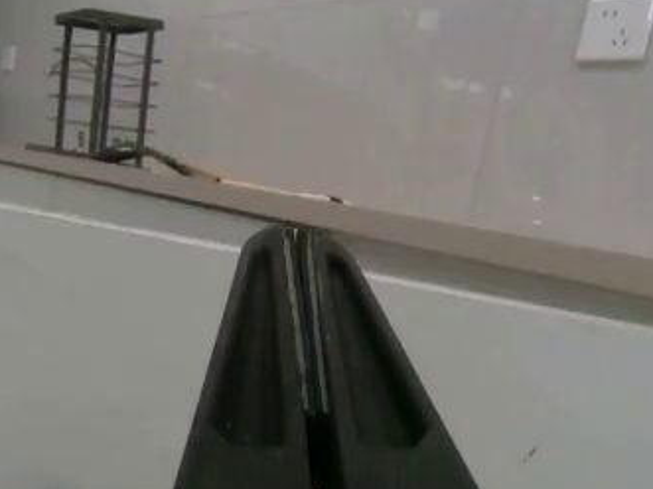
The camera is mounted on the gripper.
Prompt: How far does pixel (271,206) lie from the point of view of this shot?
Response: 0.356 m

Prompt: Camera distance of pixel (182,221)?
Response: 0.408 m

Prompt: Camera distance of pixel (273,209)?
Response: 0.353 m

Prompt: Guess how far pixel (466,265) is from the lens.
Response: 0.278 m

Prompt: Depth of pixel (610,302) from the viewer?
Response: 0.251 m

